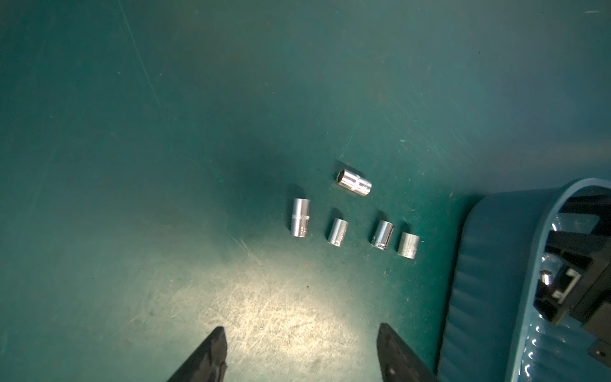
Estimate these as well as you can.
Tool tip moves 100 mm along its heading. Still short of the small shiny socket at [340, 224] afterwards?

no

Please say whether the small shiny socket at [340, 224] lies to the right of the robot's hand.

yes

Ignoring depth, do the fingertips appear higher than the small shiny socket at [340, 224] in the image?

no

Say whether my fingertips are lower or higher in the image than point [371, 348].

higher

